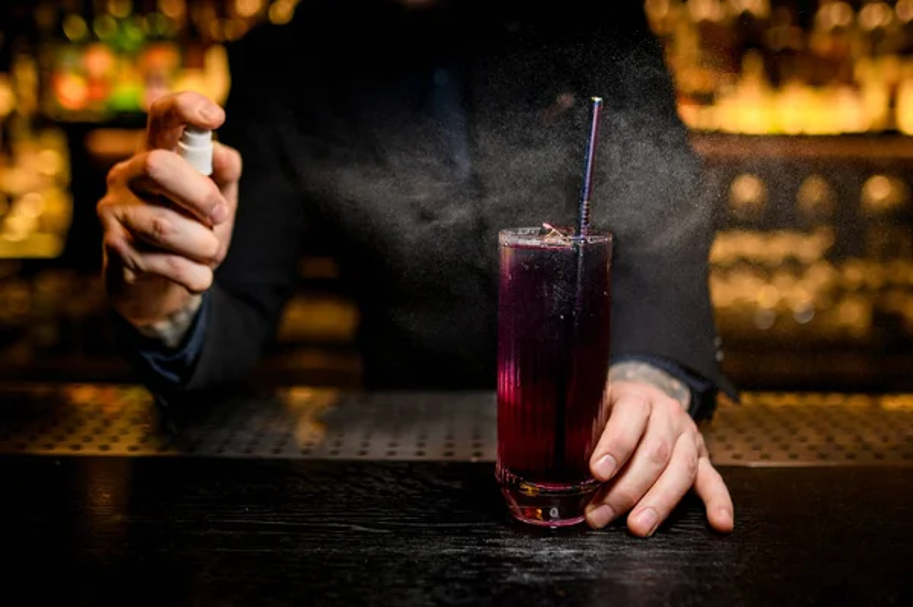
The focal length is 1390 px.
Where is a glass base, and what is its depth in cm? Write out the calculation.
Pixel: (547, 501)
Edge pixels: (504, 498), (588, 502)
Span in the image = √((588 − 504)² + (502 − 498)²) = 84 px
True span ≈ 4.6 cm
Depth = focal length × true span ÷ span in the image = 1390 × 4.6 ÷ 84 = 76.1 cm
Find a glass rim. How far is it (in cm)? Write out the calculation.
Pixel: (542, 238)
Edge pixels: (498, 233), (612, 236)
Span in the image = √((612 − 498)² + (236 − 233)²) = 114 px
True span ≈ 6.3 cm
Depth = focal length × true span ÷ span in the image = 1390 × 6.3 ÷ 114 = 76.8 cm
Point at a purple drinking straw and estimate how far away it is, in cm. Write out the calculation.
Pixel: (589, 168)
Edge pixels: (580, 236), (597, 98)
Span in the image = √((597 − 580)² + (236 − 98)²) = 139 px
True span ≈ 7.5 cm
Depth = focal length × true span ÷ span in the image = 1390 × 7.5 ÷ 139 = 75.0 cm
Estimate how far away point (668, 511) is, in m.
0.766
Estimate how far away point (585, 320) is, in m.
0.749
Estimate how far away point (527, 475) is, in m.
0.759
